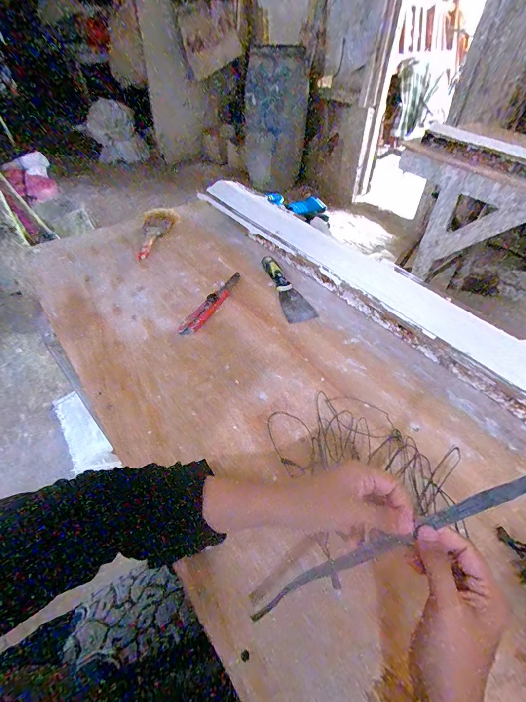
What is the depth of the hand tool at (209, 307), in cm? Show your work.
Edges: (239, 273), (182, 335)
Real span parallel to the image plane ≈ 15.8 cm
Span in pixels = √((239 - 182)² + (335 - 273)²) = 84 px
Focal length ≈ 330 px
Depth = focal length × real span / span in pixels = 330 × 15.8 / 84 = 62.1 cm
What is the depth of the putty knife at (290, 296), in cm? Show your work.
Edges: (262, 258), (312, 319)
Real span parallel to the image plane ≈ 15.4 cm
Span in pixels = √((312 - 262)² + (319 - 258)²) = 79 px
Depth = focal length × real span / span in pixels = 330 × 15.4 / 79 = 64.3 cm
